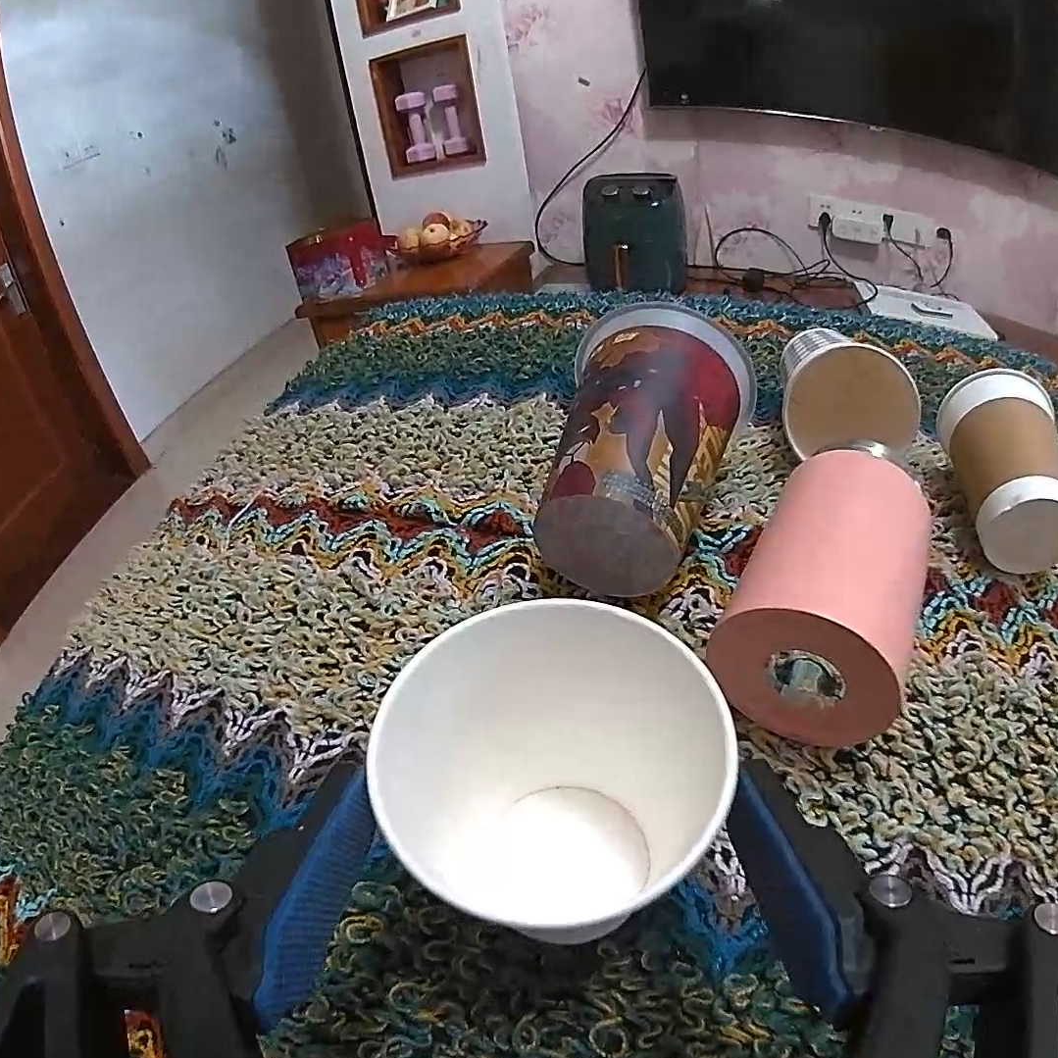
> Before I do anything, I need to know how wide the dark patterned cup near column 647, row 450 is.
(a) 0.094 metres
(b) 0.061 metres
(b) 0.061 metres
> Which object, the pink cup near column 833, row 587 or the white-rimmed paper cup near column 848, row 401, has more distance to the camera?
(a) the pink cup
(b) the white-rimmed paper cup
(b) the white-rimmed paper cup
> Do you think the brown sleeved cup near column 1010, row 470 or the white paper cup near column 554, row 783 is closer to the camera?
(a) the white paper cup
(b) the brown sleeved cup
(a) the white paper cup
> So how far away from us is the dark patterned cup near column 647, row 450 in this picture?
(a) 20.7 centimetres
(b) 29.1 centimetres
(a) 20.7 centimetres
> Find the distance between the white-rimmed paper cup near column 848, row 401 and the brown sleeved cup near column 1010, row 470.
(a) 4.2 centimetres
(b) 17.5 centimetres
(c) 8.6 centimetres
(c) 8.6 centimetres
